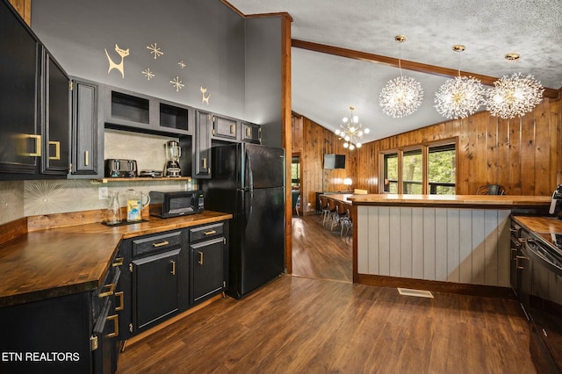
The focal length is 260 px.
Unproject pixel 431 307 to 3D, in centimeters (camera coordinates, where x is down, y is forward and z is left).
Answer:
(119, 258, -149)

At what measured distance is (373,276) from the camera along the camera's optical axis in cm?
312

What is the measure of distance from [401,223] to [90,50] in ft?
11.7

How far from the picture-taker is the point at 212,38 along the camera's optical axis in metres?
3.38

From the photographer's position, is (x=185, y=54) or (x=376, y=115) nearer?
(x=185, y=54)

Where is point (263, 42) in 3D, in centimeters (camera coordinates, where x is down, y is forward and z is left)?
(-203, 367, 24)

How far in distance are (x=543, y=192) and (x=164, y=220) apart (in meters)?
5.78

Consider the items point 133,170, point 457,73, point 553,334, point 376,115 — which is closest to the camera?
point 553,334

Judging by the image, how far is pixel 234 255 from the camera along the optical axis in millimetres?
2793

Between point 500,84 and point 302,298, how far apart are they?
3622 mm

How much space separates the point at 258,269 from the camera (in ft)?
9.70

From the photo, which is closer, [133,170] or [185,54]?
[133,170]

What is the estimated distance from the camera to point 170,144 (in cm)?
285

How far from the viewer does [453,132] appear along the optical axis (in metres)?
5.62

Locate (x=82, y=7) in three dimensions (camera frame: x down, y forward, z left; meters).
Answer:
(-1.55, 2.25, 1.71)

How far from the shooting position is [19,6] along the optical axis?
1.90 m

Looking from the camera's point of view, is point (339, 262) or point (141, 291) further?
point (339, 262)

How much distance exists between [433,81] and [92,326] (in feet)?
17.6

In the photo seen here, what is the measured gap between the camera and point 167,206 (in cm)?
250

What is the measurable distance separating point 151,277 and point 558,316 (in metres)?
2.64

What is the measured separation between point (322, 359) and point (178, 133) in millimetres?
2408

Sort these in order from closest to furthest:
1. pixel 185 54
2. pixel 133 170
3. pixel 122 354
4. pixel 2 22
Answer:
pixel 2 22, pixel 122 354, pixel 133 170, pixel 185 54

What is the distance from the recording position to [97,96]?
6.84ft
